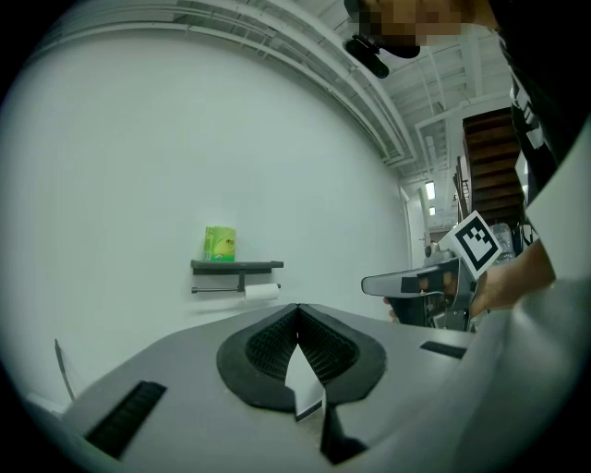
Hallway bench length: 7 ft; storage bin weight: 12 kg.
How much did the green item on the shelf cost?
Can't tell from the photo.
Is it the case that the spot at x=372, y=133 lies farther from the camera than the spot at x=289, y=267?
yes
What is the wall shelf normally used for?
Holding small items.
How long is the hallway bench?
The hallway bench is 7 ft long.
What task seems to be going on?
Someone using hand-held grippers near a wall shelf.
